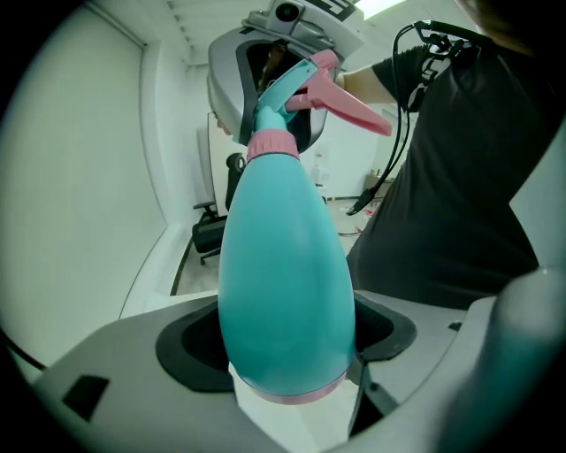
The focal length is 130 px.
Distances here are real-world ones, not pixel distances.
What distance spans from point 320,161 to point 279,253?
281.9 centimetres

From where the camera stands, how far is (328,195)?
294.5cm

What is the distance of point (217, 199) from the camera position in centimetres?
191.1

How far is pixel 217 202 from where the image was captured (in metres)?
1.92

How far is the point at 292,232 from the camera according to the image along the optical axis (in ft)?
0.23

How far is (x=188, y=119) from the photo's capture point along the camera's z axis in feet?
5.02

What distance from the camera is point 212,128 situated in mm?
1519

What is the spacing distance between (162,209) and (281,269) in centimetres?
204.8

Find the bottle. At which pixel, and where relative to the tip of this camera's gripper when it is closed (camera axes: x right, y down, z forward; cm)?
[283, 265], offset (-0.9, -3.5, -4.8)

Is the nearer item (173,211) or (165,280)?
(165,280)

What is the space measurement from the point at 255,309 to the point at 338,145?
3.06 metres

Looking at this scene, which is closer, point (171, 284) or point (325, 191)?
point (171, 284)

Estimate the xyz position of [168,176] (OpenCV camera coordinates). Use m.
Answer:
(-1.401, -0.600, 1.235)

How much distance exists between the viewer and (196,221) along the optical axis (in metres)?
2.13

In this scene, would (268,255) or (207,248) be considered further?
(207,248)

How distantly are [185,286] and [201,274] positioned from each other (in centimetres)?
23.9

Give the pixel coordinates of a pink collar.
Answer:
(271,143)

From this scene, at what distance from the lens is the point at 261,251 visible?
6.5cm

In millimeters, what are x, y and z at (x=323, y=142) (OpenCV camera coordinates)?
(714, -1616, 2279)
